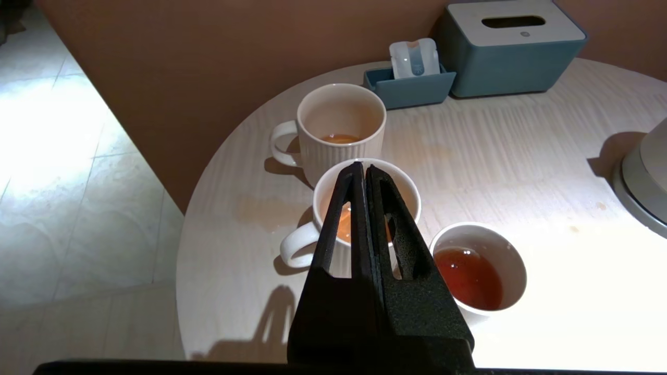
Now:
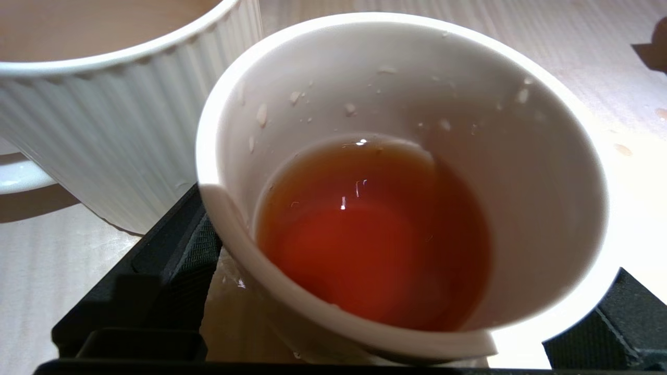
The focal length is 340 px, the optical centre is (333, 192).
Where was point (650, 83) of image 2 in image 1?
[595, 185]
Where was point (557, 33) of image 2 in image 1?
[541, 151]
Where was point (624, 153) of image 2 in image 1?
[575, 234]
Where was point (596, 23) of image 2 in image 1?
[566, 141]
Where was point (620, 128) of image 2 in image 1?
[575, 218]
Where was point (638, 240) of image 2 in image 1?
[577, 283]
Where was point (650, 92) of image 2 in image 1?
[595, 193]
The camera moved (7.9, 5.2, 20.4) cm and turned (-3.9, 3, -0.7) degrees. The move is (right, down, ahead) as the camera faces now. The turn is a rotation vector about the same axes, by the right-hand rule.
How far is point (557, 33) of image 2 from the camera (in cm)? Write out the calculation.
Match in image 1: (541, 151)
Lens distortion: small
With the camera's turn undone = (541, 151) rotated by (3.9, -3, 0.7) degrees = (520, 131)
Shift in y = 131 - 33 = 98 px
Pixels from centre = 131 - 192 = -61 px
Depth = (focal length * move down - pixels from centre * move ahead) / shift = (340 * 5.2 - (-61) * 20.4) / 98 = (1768 - (-1244.4)) / 98 = 3012.4 / 98 = 30.7 cm
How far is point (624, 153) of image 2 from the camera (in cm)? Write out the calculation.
Match in image 1: (575, 234)
Lens distortion: small
With the camera's turn undone = (575, 234) rotated by (3.9, -3, 0.7) degrees = (547, 212)
Shift in x = 547 - 624 = -77 px
Pixels from centre = 547 - 333 = 214 px
Depth = (focal length * move right - pixels from centre * move ahead) / shift = (340 * 7.9 - 214 * 20.4) / (-77) = (2686 - 4365.6) / (-77) = -1679.6 / (-77) = 21.8 cm
